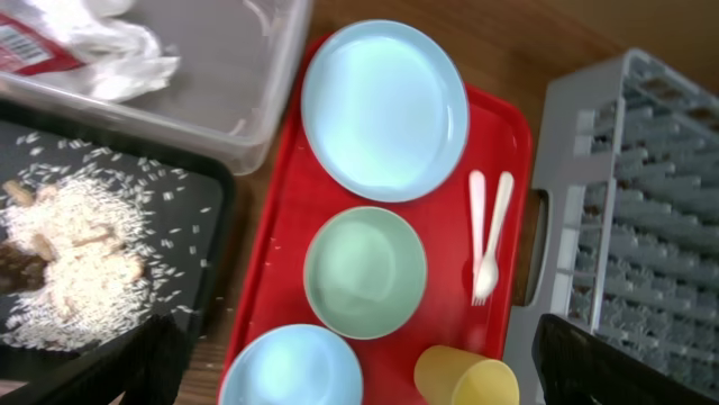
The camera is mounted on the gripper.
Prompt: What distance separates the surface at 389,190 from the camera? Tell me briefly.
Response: Looks like 39.0 centimeters.

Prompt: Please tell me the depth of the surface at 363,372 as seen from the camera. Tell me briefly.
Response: Estimated at 37.3 centimeters.

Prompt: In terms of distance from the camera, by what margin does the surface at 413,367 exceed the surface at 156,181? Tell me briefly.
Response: 7.7 centimeters farther.

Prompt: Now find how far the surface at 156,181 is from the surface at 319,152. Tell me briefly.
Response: Around 14.6 centimeters, point to point.

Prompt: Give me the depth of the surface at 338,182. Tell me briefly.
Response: 35.9 centimeters, roughly.

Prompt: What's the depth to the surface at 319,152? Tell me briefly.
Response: About 35.3 centimeters.

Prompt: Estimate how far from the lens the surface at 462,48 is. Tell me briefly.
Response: 45.1 centimeters from the camera.

